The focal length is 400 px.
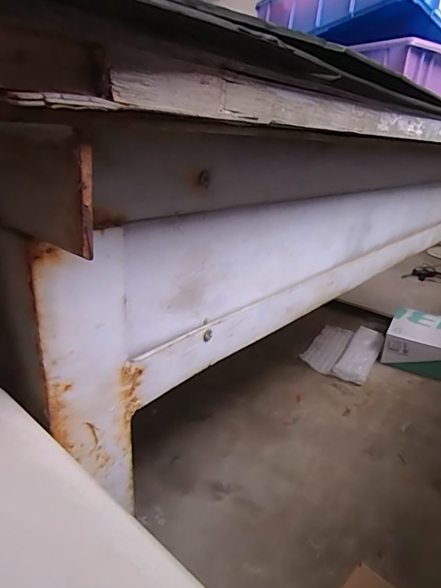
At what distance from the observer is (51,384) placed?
0.198 meters

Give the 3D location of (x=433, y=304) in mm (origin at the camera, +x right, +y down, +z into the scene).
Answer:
(1237, 59, 2335)

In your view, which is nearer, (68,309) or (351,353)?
(68,309)

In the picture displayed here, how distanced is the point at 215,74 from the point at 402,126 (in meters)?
0.206

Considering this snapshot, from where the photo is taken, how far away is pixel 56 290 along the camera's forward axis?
18.6 cm

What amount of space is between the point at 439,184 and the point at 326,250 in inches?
14.82

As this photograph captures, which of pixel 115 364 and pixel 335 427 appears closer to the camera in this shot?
pixel 115 364

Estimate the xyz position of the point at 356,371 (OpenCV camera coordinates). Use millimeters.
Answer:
(451, 258, 1336)

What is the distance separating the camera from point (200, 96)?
0.146m

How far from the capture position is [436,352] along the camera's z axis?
4.521 feet

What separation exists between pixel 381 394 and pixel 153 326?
1209 millimetres

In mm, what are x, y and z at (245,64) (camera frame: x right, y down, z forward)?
(10, -90, 158)

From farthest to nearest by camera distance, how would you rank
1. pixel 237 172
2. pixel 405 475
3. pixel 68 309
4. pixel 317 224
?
pixel 405 475
pixel 317 224
pixel 237 172
pixel 68 309

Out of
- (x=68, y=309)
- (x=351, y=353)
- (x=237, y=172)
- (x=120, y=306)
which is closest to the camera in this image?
(x=68, y=309)

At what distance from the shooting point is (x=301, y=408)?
1.219m

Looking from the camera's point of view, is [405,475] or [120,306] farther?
[405,475]

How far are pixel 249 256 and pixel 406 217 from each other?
37.3 cm

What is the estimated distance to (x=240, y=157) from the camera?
0.251 meters

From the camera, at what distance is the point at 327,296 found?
0.411 meters

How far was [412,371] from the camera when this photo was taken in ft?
4.705

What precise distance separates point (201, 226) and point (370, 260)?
0.999 feet

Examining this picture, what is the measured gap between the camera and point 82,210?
138mm

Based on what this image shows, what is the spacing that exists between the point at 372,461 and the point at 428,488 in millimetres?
137
